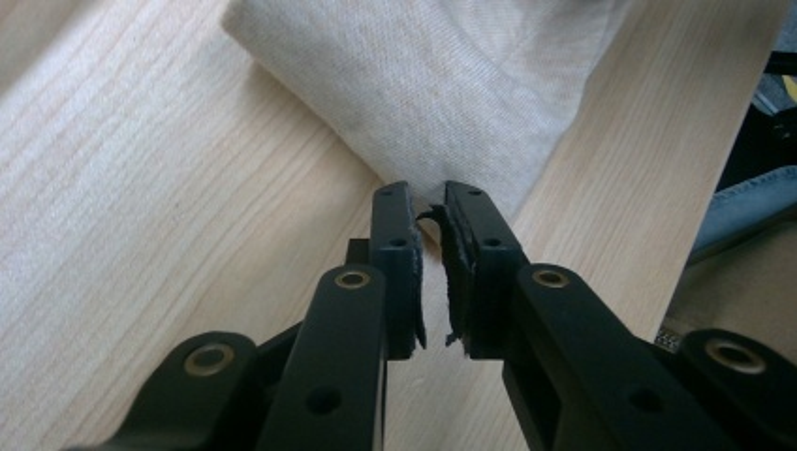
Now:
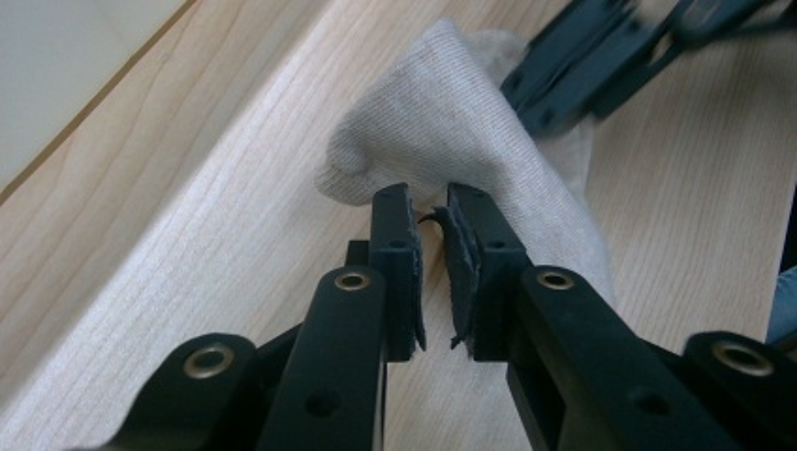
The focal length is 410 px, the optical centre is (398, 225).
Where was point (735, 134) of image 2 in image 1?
[712, 50]
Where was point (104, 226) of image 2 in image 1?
[0, 8]
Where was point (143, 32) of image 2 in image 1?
out of view
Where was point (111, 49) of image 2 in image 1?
out of view
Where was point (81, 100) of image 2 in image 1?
out of view
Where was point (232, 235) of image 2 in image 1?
[185, 55]
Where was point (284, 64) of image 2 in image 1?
out of view
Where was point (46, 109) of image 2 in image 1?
out of view
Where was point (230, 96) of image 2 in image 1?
out of view
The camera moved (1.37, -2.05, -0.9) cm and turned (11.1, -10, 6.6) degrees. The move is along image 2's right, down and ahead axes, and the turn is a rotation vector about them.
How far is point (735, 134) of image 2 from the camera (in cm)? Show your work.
Same point in image 1: (712, 50)
Lens distortion: small
Without the rotation = (712, 50) rotated by (-11.1, 10, -6.6) degrees = (791, 77)
Disparity in y = 77 − 134 = -57 px
Pixels from centre = 77 − 225 = -148 px
Depth = (focal length × move down − pixels from centre × move ahead) ÷ disparity = (410 × (-2.05) − (-148) × (-0.9)) ÷ (-57) = (-840.5 − 133.2) ÷ (-57) = -973.7 ÷ (-57) = 17.1 cm
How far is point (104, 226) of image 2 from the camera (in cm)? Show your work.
Same point in image 1: (0, 8)
Lens distortion: small
Without the rotation = (0, 8) rotated by (-11.1, 10, -6.6) degrees = (125, 156)
Disparity in y = 156 − 226 = -70 px
Pixels from centre = 156 − 225 = -69 px
Depth = (focal length × move down − pixels from centre × move ahead) ÷ disparity = (410 × (-2.05) − (-69) × (-0.9)) ÷ (-70) = (-840.5 − 62.1) ÷ (-70) = -902.6 ÷ (-70) = 12.9 cm
